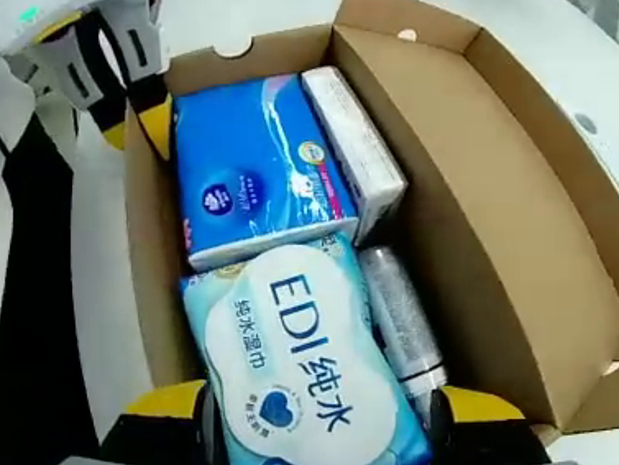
[INFO] measured depth of the light-blue wipes pack at (307,368): 14.3cm.
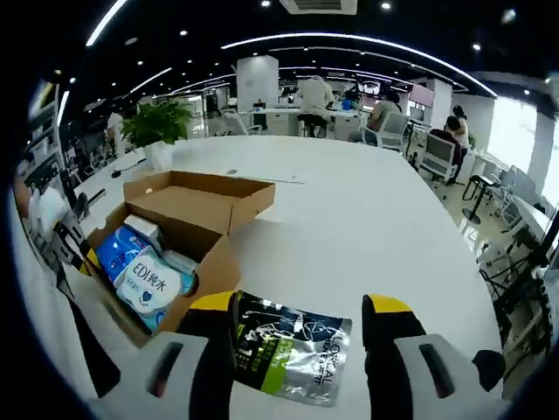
[INFO] measured depth of the surface at (284,301): 23.2cm.
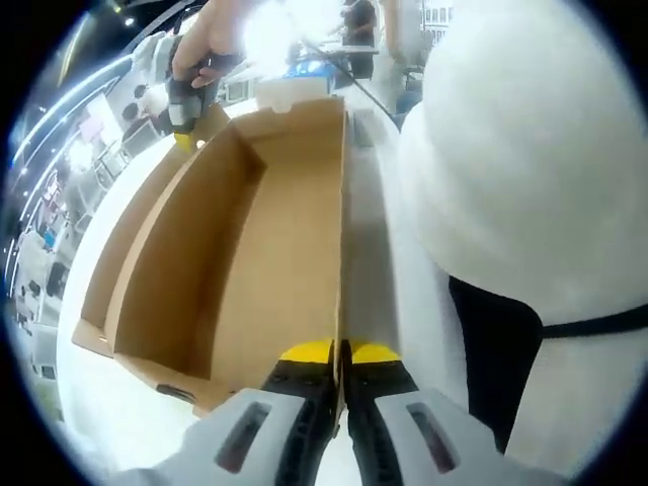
[INFO] measured depth of the open brown cardboard shoe box at (253,253): 20.3cm.
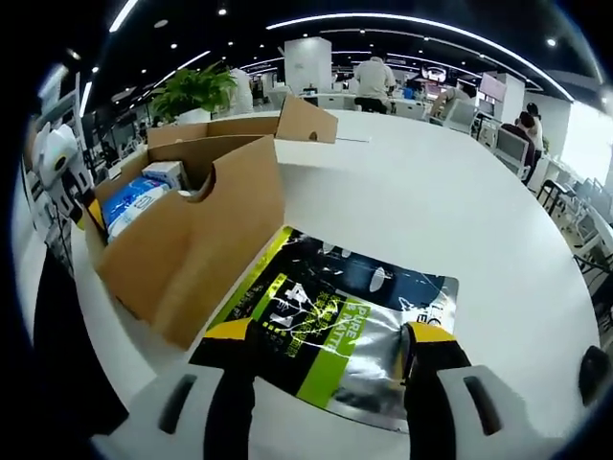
[INFO] measured depth of the white table at (431,211): 22.0cm.
